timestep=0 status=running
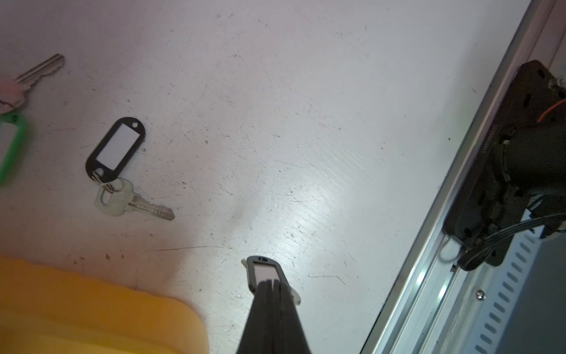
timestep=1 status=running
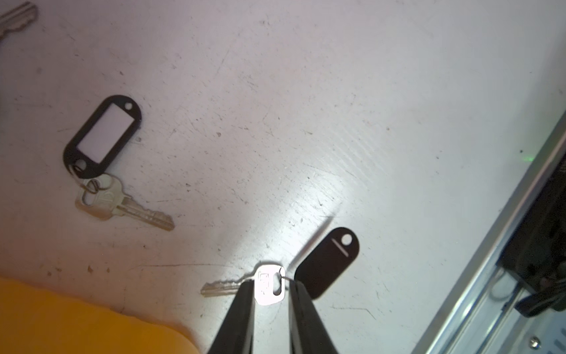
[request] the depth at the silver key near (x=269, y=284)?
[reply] 14.7 cm
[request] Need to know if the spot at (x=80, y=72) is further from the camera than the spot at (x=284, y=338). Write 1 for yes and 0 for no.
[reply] 0
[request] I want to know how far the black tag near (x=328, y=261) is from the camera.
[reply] 15.6 cm
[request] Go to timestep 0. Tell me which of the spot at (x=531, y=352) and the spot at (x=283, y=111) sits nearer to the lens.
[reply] The spot at (x=283, y=111)
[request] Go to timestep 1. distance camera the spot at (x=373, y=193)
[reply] 15.9 cm
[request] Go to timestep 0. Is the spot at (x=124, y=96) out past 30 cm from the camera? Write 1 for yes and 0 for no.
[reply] 0
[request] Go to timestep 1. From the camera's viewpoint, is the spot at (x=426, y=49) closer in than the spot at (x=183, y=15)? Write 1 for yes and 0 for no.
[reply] 0
